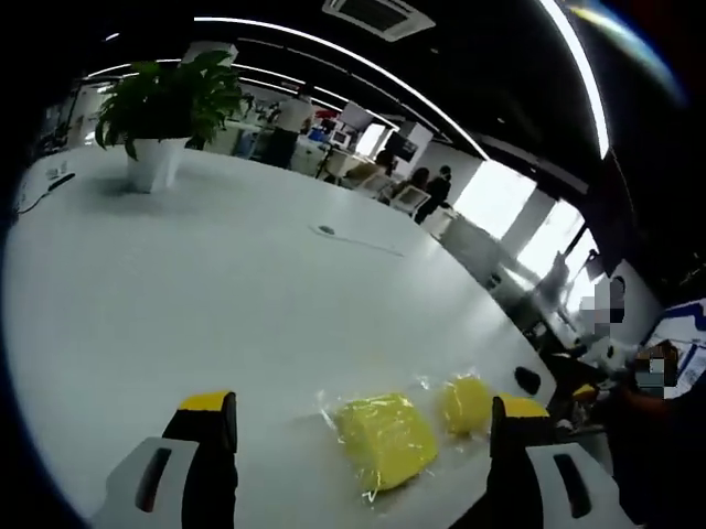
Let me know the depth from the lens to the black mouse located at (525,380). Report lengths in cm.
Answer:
42.5
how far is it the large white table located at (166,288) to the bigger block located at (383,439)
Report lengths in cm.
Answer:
28.3
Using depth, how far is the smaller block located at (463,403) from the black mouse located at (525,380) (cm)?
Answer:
32.6
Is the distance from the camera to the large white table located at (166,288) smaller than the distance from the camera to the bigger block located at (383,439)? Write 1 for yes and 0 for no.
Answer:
0
